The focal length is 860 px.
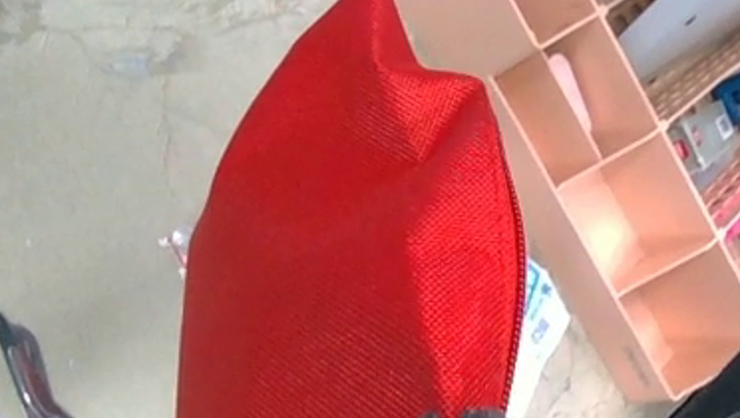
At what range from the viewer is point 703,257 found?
533mm

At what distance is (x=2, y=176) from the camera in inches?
16.54

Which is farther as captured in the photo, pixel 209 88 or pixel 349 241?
pixel 209 88

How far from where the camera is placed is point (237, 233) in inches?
8.47

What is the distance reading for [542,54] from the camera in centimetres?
51.4

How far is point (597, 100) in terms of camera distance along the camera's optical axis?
53.8 centimetres

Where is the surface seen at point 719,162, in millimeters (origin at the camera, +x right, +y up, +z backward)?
(264, 37, -620)

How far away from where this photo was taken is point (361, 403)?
16.5cm

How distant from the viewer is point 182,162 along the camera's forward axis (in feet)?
1.515

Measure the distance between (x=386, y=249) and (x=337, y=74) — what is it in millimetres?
59

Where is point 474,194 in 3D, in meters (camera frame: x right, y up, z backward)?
(0.023, 0.003, -0.184)

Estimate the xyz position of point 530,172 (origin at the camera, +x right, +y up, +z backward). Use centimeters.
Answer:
(10.2, 2.3, -53.5)

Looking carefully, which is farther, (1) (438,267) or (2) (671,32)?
(2) (671,32)

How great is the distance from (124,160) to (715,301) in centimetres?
37.2

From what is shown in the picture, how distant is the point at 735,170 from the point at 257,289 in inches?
20.47

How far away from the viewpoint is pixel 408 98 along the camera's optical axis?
0.673 feet

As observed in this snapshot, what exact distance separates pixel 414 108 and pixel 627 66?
0.350 meters

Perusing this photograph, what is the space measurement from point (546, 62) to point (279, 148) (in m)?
0.331

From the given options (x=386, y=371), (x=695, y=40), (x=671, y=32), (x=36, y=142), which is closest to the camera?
(x=386, y=371)

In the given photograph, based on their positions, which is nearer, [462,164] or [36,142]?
[462,164]

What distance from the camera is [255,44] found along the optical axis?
0.498 metres

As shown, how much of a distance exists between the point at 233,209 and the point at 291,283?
3.6cm

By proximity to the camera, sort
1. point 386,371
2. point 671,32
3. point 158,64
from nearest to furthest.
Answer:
1. point 386,371
2. point 158,64
3. point 671,32
